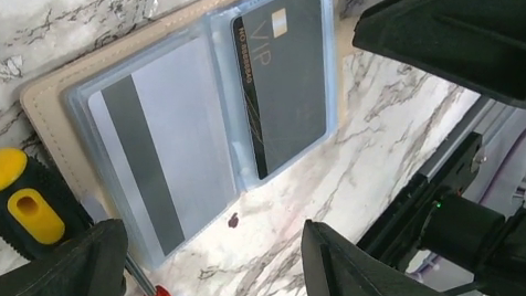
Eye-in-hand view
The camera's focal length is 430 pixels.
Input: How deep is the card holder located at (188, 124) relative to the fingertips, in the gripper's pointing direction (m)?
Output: 0.050 meters from the fingertips.
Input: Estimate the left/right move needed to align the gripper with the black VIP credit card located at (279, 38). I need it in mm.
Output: My estimate is 28 millimeters to the right.
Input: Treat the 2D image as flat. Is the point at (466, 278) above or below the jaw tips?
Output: In the 2D image, the point at (466, 278) is below the jaw tips.
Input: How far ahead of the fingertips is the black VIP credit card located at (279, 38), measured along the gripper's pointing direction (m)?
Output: Roughly 0.091 meters.
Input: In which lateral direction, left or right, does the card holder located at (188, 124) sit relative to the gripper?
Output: From what I can see, left.
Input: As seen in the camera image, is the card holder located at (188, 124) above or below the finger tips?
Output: The card holder located at (188, 124) appears above the finger tips in the camera image.
